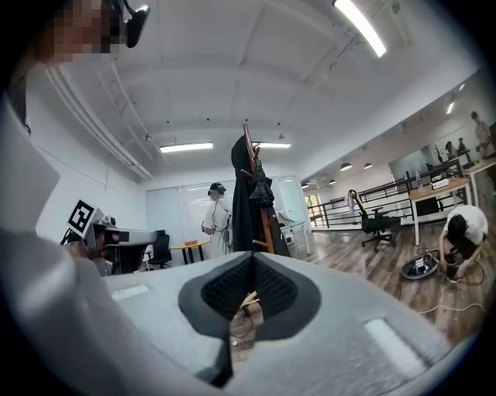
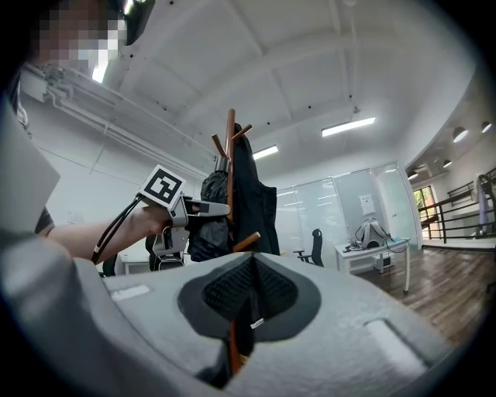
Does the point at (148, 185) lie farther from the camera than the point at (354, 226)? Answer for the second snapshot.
No.
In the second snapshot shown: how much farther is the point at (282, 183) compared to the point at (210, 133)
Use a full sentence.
Measured from the camera, the point at (282, 183) sits behind the point at (210, 133) by 0.51m.
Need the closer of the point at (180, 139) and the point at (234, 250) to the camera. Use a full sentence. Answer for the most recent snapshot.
Of the point at (180, 139) and the point at (234, 250), the camera is closer to the point at (234, 250).
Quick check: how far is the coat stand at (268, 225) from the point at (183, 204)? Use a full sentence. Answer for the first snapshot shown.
The coat stand at (268, 225) and the point at (183, 204) are 3.37m apart.
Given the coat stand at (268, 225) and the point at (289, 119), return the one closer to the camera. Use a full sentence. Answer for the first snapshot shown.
For the coat stand at (268, 225) versus the point at (289, 119), closer to the camera is the coat stand at (268, 225).
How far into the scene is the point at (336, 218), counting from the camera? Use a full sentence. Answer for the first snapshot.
The z-distance from the camera to the point at (336, 218) is 3.51m.
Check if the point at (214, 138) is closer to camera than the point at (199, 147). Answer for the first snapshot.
No.
